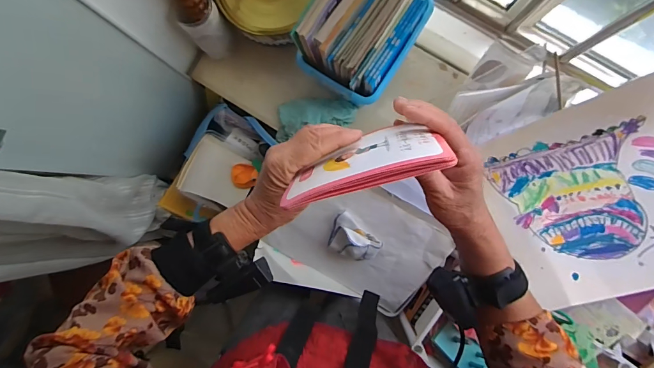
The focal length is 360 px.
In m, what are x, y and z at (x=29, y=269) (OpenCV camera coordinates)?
(-0.588, 0.169, 0.684)

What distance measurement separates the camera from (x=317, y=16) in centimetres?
63.6

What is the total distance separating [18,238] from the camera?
24.62 inches

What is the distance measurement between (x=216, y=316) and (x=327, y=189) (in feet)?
3.479

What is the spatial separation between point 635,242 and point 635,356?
0.432 m

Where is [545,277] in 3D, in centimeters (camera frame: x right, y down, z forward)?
(34.5, 14.8, 58.5)

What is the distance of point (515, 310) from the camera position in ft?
1.244

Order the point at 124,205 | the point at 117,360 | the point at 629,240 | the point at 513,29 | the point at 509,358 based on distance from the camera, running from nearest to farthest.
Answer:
the point at 117,360
the point at 509,358
the point at 629,240
the point at 513,29
the point at 124,205

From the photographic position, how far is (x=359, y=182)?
0.294 metres

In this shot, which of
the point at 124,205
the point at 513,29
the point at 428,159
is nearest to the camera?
the point at 428,159

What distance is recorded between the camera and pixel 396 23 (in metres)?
0.668

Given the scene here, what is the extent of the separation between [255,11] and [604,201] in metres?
0.776

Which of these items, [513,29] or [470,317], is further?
[513,29]

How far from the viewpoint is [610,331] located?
559mm

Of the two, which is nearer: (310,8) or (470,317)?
(470,317)

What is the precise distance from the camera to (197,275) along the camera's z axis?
36.5 cm

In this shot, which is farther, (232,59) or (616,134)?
(232,59)

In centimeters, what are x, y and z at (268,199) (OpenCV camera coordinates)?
(-6.0, 1.5, 36.1)

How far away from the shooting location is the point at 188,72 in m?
0.864

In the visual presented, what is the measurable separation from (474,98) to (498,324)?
473 millimetres

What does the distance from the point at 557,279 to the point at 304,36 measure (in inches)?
22.57

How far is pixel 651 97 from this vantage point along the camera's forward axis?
0.601 metres

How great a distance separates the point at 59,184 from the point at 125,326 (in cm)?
45.7
